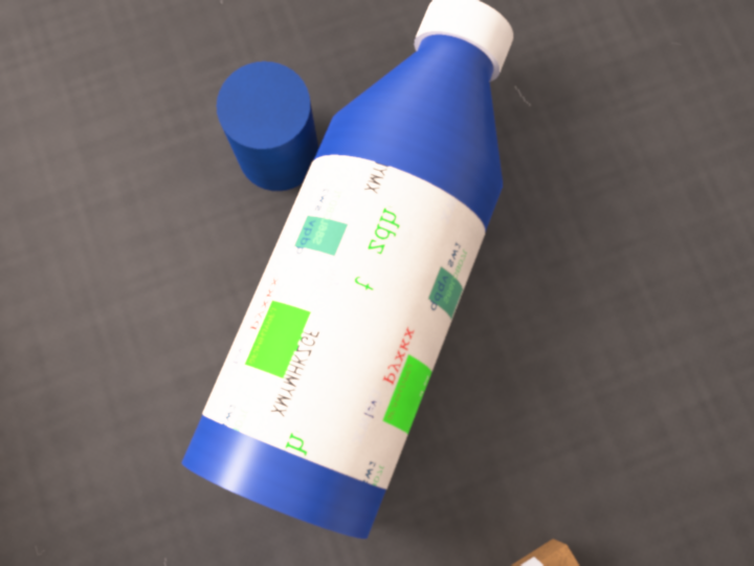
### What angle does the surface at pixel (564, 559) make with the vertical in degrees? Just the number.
90

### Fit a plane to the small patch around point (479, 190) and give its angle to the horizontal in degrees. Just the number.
51

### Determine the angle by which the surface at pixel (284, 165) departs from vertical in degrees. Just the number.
0

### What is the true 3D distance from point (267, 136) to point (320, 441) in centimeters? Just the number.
9.6

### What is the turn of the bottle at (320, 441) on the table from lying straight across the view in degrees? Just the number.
68

